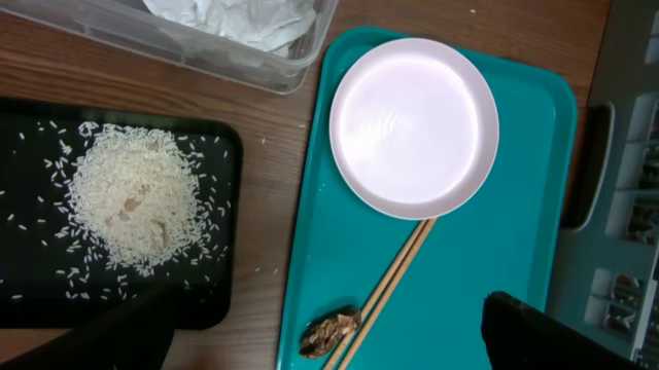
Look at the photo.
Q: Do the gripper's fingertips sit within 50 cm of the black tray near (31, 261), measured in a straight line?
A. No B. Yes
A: B. Yes
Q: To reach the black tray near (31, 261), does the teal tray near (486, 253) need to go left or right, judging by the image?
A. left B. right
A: A. left
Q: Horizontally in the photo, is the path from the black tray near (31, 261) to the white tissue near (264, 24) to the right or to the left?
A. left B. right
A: B. right
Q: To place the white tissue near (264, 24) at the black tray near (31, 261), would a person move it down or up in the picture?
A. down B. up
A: A. down
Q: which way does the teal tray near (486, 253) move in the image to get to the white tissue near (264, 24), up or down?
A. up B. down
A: A. up
